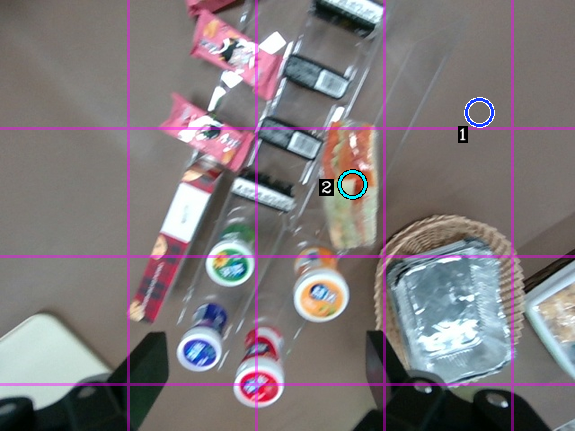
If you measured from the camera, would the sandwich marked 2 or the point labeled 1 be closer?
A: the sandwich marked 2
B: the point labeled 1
A
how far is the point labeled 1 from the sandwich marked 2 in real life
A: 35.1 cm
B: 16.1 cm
A
